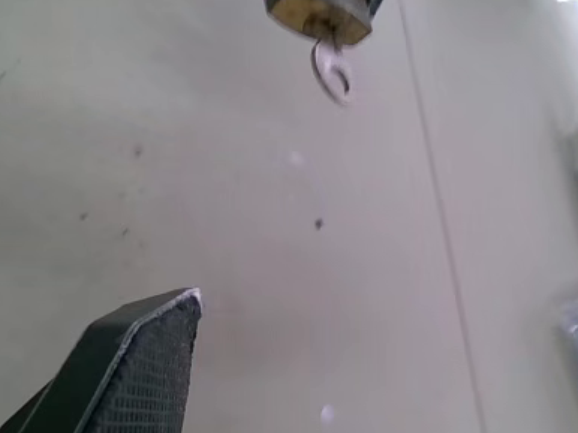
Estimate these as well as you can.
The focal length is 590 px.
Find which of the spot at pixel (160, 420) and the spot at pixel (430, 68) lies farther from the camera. The spot at pixel (430, 68)
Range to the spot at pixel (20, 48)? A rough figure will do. 17 cm
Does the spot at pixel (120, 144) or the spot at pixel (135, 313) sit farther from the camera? The spot at pixel (120, 144)
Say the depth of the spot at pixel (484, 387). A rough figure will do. 29 cm
